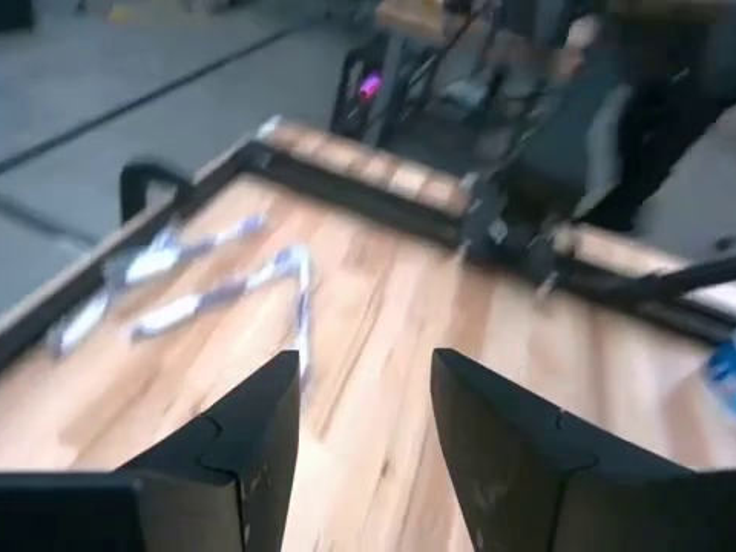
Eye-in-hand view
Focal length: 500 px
Query: The point at <327, 152>: how much farther than the point at <580, 108>? Measure in cm.
Result: 23.4 cm
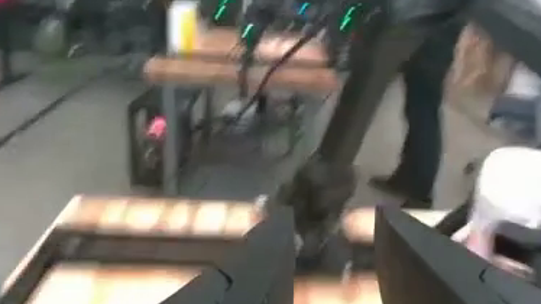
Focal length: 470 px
Query: The point at <64, 171>: how much farther than the point at <537, 133>? Measure in cm.
Result: 40.7 cm
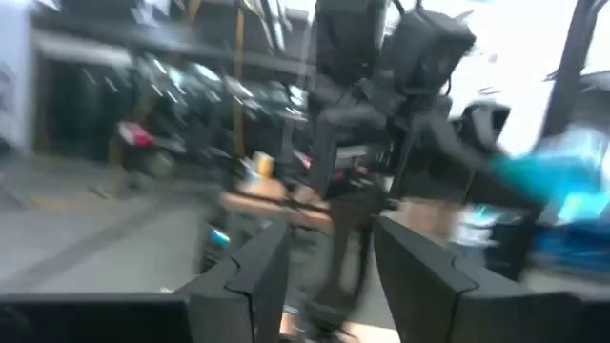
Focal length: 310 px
Query: The point at <189, 211>: how much farther than the point at <232, 247>? Measure in cm.
Result: 217.9 cm
